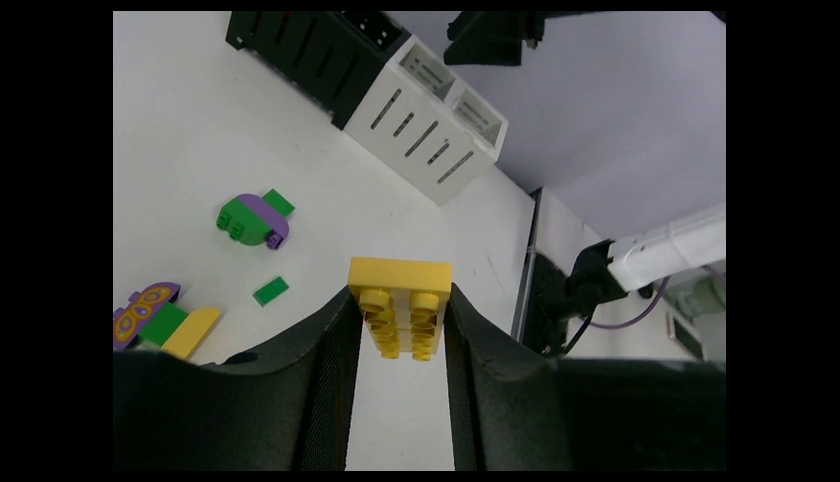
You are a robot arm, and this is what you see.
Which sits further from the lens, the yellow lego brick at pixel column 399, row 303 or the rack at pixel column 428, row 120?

the rack

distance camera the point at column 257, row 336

0.359 m

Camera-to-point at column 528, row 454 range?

0.046 m

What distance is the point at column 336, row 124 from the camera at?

0.537 m

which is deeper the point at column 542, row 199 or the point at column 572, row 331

the point at column 542, row 199

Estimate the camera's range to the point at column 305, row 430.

0.073 m

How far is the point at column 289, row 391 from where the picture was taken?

0.064 m

